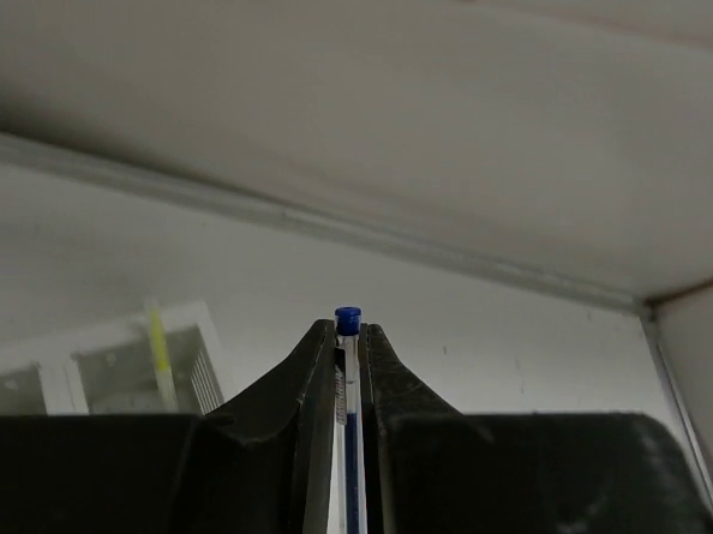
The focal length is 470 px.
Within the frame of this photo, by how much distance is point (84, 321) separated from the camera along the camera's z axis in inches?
16.27

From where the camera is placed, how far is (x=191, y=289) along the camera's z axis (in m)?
0.466

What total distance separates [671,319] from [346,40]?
0.694m

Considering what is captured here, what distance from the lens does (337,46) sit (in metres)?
0.385

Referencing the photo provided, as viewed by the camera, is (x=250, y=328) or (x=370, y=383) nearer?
(x=370, y=383)

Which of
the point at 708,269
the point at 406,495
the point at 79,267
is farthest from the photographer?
the point at 708,269

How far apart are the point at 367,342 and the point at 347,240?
0.461 meters

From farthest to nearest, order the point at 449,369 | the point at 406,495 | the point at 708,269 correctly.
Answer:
the point at 708,269
the point at 449,369
the point at 406,495

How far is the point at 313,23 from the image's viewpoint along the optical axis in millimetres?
369

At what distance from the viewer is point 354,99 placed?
0.430 m

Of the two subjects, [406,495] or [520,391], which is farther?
[520,391]

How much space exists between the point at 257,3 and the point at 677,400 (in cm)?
74.9

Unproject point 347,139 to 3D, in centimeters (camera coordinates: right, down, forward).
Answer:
(-0.9, -12.8, 47.7)

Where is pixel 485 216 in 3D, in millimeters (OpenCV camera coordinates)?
(159, -62, 577)

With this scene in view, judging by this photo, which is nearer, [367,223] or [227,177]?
[227,177]

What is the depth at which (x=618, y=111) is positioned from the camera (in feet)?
1.379

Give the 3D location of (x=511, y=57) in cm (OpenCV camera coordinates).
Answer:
(12.6, -17.0, 38.0)

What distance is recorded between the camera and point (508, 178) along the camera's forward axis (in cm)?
51.1

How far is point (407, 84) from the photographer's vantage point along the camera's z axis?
1.352ft

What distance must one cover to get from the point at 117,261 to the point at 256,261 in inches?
5.28

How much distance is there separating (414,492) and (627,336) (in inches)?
30.67

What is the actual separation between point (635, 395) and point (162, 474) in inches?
29.10

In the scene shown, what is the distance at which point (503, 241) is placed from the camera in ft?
2.051
